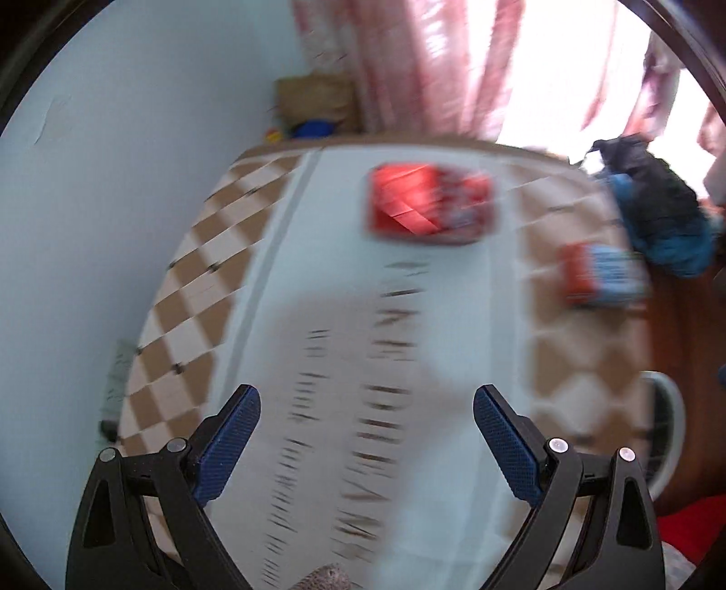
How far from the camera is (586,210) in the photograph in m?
0.238

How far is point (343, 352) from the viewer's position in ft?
0.713

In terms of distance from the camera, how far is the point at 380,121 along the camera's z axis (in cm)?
82.4

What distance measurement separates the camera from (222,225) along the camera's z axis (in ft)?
1.002

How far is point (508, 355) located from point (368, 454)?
0.130 metres

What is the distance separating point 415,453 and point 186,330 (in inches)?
9.84

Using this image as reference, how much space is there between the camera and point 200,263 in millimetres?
286

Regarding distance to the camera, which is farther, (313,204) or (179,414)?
(313,204)

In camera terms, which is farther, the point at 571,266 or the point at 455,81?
the point at 455,81

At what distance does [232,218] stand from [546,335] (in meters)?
0.362

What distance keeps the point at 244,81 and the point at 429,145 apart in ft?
2.564

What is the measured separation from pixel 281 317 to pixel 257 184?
0.210 m

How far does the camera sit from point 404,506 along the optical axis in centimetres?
16.1

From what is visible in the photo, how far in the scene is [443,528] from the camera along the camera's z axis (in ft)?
0.487

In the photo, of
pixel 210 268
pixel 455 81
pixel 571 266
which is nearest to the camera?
pixel 571 266

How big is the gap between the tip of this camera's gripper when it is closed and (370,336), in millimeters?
90

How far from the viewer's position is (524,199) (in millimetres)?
254

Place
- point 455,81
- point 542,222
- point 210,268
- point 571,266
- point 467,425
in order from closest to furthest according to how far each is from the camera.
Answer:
point 467,425
point 571,266
point 542,222
point 210,268
point 455,81

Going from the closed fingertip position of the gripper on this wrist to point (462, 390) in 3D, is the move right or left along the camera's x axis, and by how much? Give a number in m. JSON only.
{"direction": "right", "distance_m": 0.072}

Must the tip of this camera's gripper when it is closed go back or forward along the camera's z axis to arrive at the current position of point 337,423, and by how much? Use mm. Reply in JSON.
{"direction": "forward", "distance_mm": 64}

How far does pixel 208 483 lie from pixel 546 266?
28.3cm

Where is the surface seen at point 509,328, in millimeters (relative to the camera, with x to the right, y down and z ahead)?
(116, 17, 203)

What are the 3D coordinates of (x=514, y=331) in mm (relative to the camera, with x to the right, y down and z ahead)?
(121, 20, 201)

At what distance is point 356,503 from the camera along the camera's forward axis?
0.167 m

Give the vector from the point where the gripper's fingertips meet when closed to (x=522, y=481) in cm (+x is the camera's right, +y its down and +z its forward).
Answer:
(4.9, 1.9, -6.7)

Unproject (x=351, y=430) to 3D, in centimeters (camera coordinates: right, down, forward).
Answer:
(-1.0, 9.1, 19.1)

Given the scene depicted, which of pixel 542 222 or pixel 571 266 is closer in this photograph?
pixel 571 266
